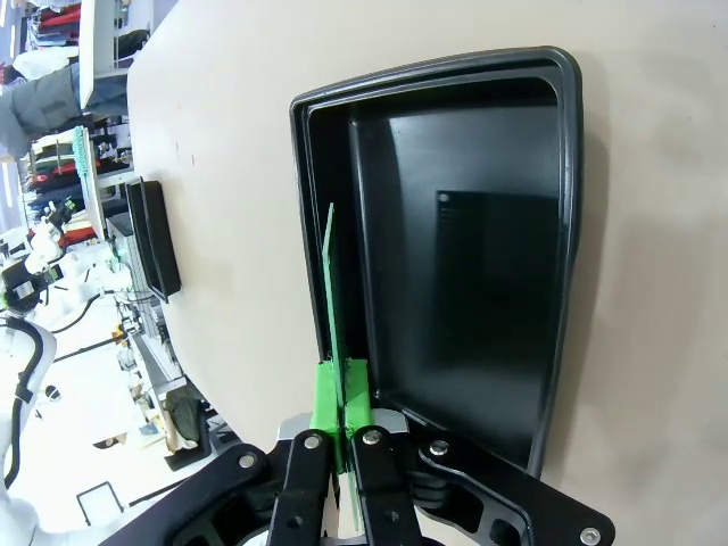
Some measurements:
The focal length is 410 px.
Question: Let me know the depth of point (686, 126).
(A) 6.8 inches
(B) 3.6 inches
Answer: B

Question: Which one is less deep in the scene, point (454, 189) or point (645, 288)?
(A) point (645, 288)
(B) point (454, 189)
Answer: A

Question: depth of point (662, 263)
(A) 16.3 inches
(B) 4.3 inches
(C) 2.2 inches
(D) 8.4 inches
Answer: B

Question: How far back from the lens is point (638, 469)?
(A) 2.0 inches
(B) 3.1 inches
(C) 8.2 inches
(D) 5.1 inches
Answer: D

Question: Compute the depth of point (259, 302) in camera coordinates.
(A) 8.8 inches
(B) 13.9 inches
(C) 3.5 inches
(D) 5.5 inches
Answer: B

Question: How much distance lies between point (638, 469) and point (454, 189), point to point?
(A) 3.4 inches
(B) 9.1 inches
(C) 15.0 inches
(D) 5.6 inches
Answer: D

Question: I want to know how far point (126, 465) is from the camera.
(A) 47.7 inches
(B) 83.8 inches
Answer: B

